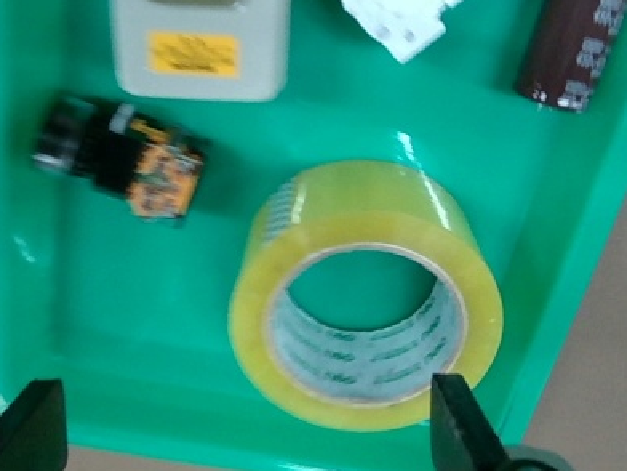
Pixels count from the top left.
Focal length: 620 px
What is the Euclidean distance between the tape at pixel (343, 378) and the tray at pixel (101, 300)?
My estimate is 0.126 m.
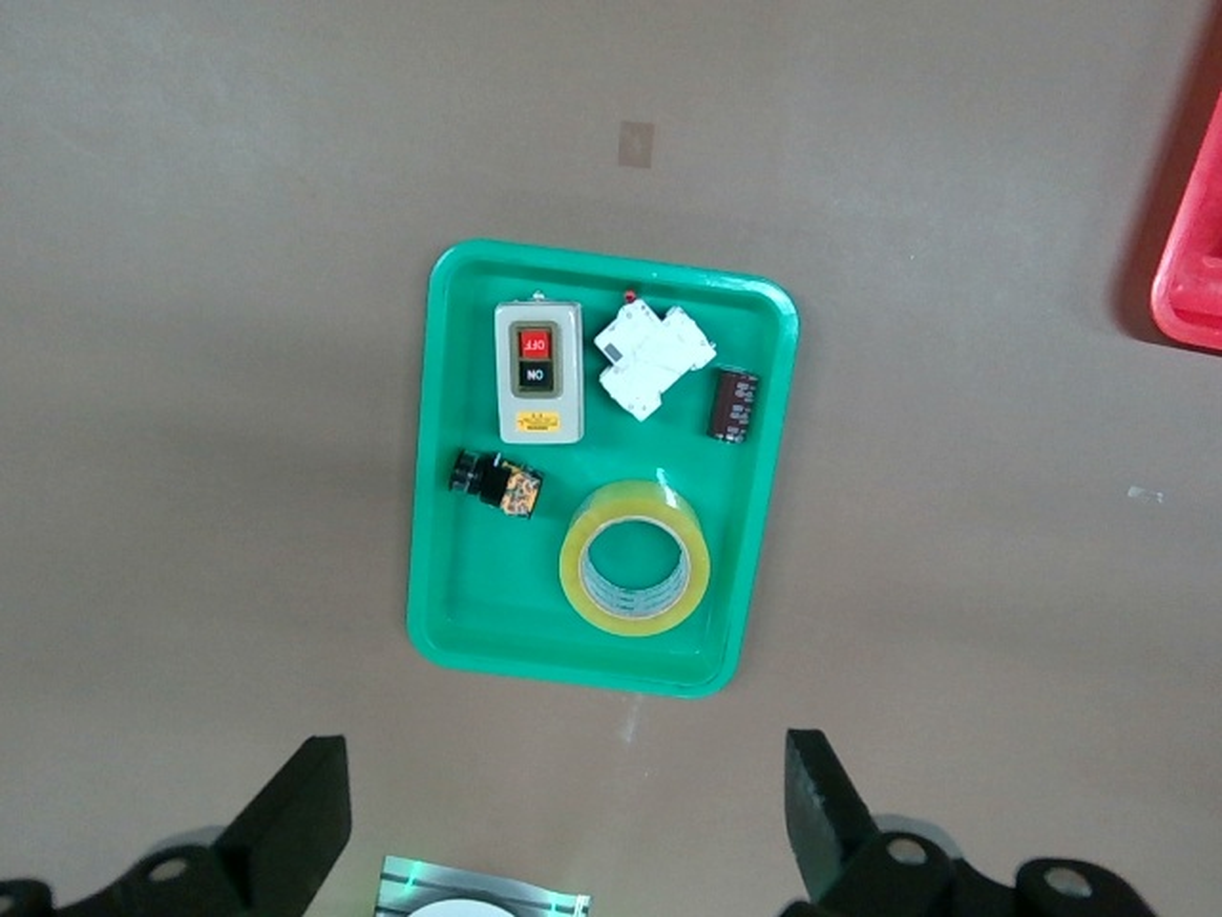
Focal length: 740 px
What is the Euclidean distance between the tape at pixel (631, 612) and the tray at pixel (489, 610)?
My estimate is 0.125 m.
